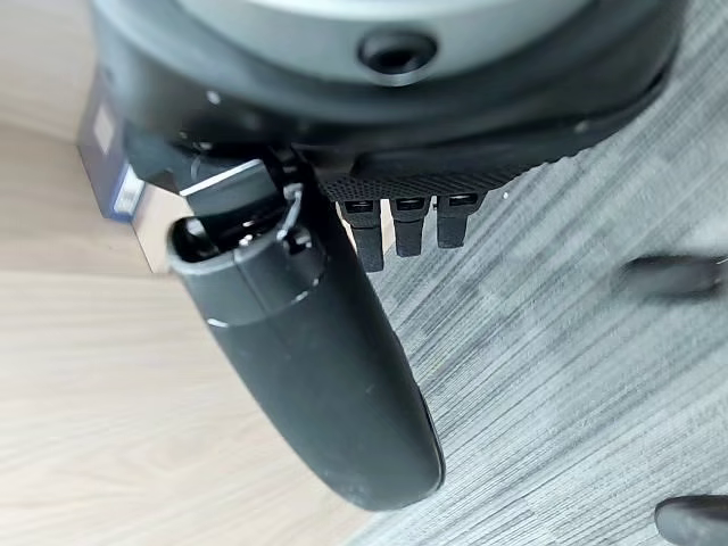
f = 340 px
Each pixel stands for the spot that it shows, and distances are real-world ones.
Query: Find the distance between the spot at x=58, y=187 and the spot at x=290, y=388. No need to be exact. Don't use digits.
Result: five hundred sixty-five millimetres
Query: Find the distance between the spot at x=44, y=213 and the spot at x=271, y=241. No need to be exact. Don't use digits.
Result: five hundred seventeen millimetres
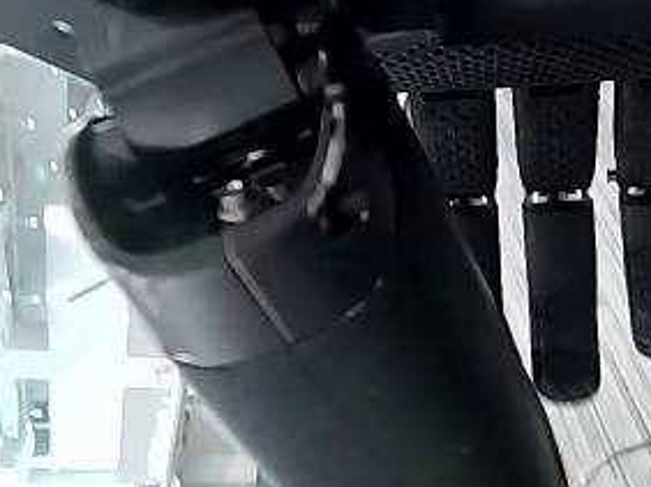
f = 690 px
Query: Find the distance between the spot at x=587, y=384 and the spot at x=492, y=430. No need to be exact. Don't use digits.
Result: ninety millimetres
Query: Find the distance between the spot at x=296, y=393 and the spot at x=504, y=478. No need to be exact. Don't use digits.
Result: twenty-four millimetres
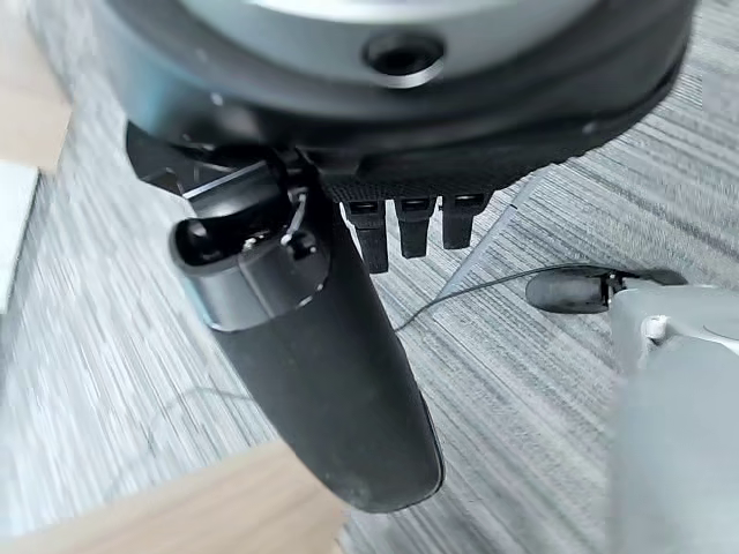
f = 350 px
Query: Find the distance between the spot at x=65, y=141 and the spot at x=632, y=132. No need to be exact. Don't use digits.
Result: two thousand one hundred ninety-six millimetres
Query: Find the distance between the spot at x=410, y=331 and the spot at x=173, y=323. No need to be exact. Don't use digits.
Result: seven hundred seventy-four millimetres
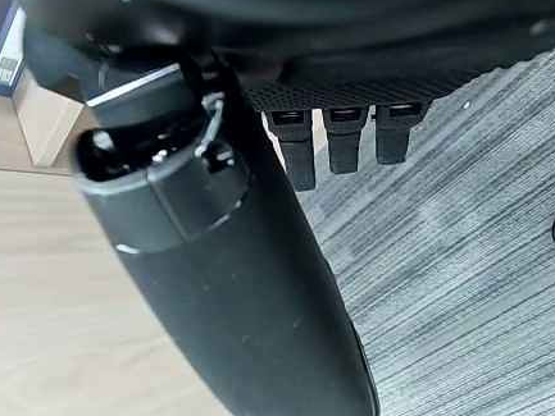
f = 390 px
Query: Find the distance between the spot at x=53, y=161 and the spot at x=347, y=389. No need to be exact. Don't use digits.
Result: four hundred fifty-eight millimetres
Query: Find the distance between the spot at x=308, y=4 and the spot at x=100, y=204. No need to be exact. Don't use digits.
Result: thirty-six millimetres
